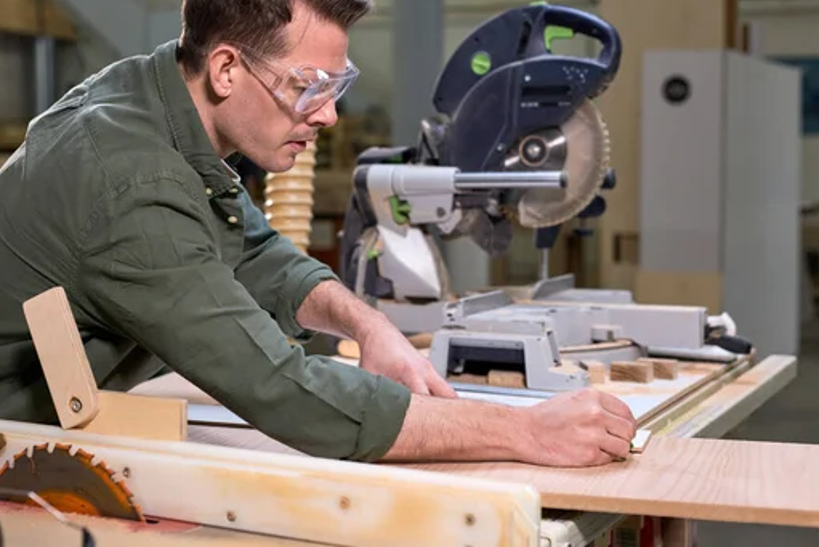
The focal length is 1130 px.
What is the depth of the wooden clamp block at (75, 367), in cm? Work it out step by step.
Endpoints: (27, 300), (183, 440)
Real size ~ 24.2 cm
Size in the image = sqrt((183 - 27)**2 + (440 - 300)**2) = 210 px
Distance from the camera = focal length * real size / size in the image = 1130 * 24.2 / 210 = 130.2 cm
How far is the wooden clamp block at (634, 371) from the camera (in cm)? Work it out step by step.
Endpoints: (609, 371), (653, 371)
Real size ~ 7.7 cm
Size in the image = 653 - 609 = 44 px
Distance from the camera = focal length * real size / size in the image = 1130 * 7.7 / 44 = 197.8 cm
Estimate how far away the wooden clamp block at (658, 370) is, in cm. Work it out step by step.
Endpoints: (636, 360), (678, 364)
Real size ~ 7.7 cm
Size in the image = sqrt((678 - 636)**2 + (364 - 360)**2) = 42 px
Distance from the camera = focal length * real size / size in the image = 1130 * 7.7 / 42 = 207.2 cm
